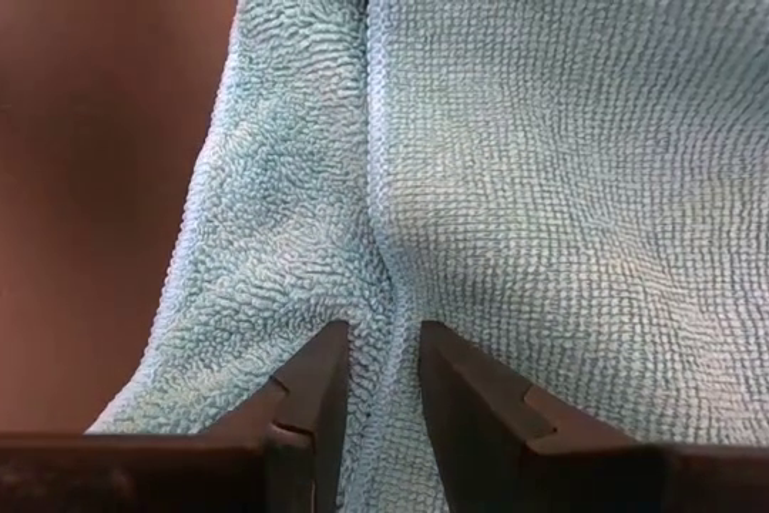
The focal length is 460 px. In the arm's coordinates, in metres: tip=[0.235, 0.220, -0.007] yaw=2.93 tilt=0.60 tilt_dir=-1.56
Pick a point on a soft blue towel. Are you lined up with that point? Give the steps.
Soft blue towel: pixel (494, 166)
Going straight down, the gripper lands at: (388, 339)
Error right in the picture ≈ 0.027 m
Error up in the picture ≈ 0.042 m
Picture right, in the arm's axes = (cos(yaw), sin(yaw)) = (cos(2.93), sin(2.93)) = (-0.978, 0.210)
Picture up, in the arm's axes = (-sin(yaw), cos(yaw)) = (-0.210, -0.978)
Move = error right × picture right + error up × picture up = 0.027 × (-0.978, 0.210) + 0.042 × (-0.210, -0.978) = (-0.035, -0.035) m
Goal = tip + move = (0.235, 0.220) + (-0.035, -0.035) = (0.200, 0.185) m
Length of the move = √((-0.035)² + (-0.035)²) = 0.049 m
Lined up (within 0.02 m)? 0.049 ≥ 0.02, so no
